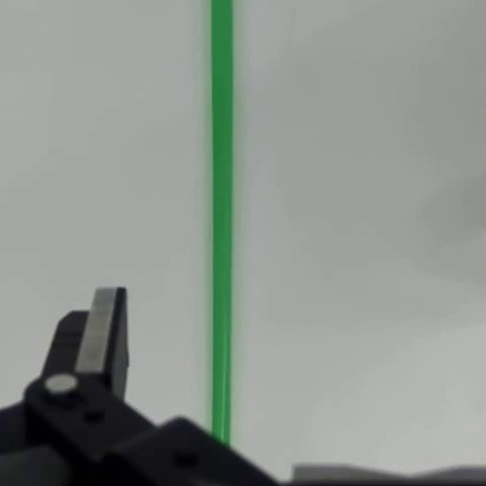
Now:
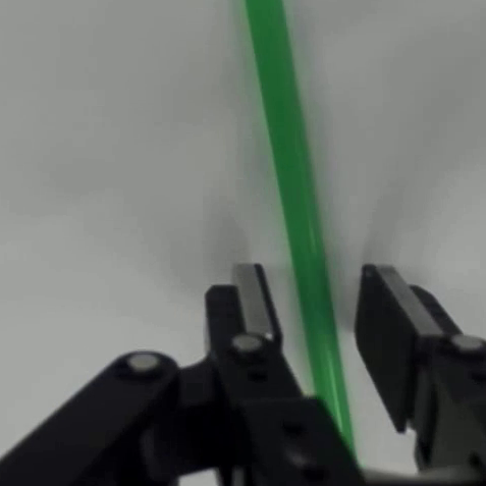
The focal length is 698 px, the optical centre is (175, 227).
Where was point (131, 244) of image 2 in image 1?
[75, 168]
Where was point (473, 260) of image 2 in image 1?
[279, 201]
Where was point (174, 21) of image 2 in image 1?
[114, 36]
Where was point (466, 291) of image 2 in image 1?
[274, 220]
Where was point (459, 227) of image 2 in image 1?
[272, 180]
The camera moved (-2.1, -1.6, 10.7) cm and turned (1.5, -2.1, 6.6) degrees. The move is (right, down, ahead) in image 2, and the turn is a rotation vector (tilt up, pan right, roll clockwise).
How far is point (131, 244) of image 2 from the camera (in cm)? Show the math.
Same point in image 1: (75, 168)
Lens distortion: small
With the camera's turn undone = (75, 168) rotated by (-1.5, 2.1, -6.6) degrees = (96, 197)
Disparity in y = 197 − 244 = -47 px
Pixels from centre = 197 − 227 = -30 px
Depth = (focal length × move down − pixels from centre × move ahead) / disparity = (698 × (-1.6) − (-30) × 10.7) / (-47) = (-1116.8 − (-321)) / (-47) = -795.8 / (-47) = 16.9 cm
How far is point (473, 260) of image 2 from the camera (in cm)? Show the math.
Same point in image 1: (279, 201)
Lens distortion: small
With the camera's turn undone = (279, 201) rotated by (-1.5, 2.1, -6.6) degrees = (302, 206)
Disparity in x = 302 − 473 = -171 px
Pixels from centre = 302 − 175 = 127 px
Depth = (focal length × move right − pixels from centre × move ahead) / disparity = (698 × (-2.1) − 127 × 10.7) / (-171) = (-1465.8 − 1358.9) / (-171) = -2824.7 / (-171) = 16.5 cm
